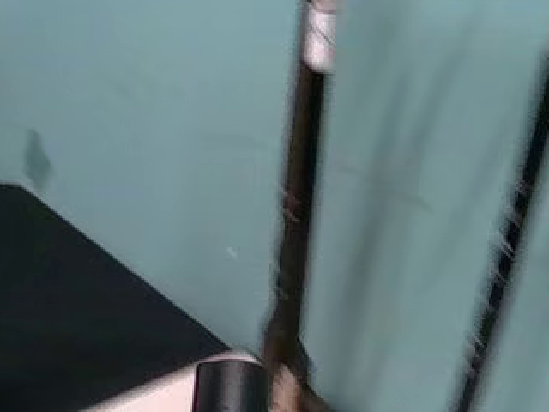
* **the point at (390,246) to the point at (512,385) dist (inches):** 3.9
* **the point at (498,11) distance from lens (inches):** 12.8
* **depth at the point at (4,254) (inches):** 22.8
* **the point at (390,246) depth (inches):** 15.7
